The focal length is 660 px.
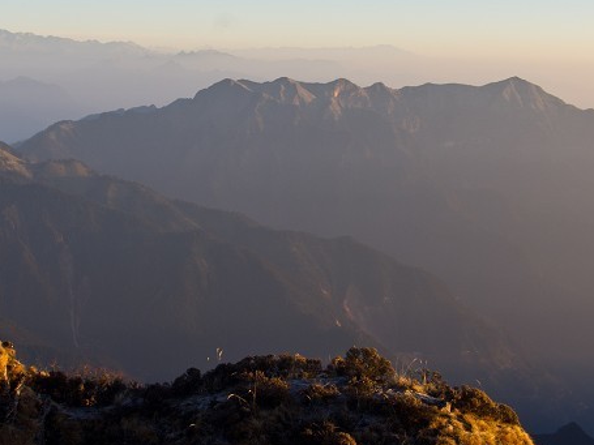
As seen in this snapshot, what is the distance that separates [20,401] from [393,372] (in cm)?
1137

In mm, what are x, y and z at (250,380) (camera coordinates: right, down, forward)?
(-1380, 4540, 19452)

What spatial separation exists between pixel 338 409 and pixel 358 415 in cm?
53

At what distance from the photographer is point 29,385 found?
62.8 feet

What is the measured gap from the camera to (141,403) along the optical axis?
19.4 m

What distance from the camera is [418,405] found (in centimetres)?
1714

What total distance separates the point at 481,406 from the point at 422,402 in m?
1.99

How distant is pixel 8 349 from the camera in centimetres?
2014

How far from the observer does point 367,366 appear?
864 inches

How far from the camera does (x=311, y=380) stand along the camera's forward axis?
20.3 meters

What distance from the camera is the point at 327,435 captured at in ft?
51.7

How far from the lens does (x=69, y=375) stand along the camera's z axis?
2137 centimetres

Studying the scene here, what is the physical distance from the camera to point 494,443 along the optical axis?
1635cm

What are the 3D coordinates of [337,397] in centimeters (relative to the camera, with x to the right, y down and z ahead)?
(106, 463, 1805)

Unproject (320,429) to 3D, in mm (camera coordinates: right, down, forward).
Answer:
(536, 4895, 16096)
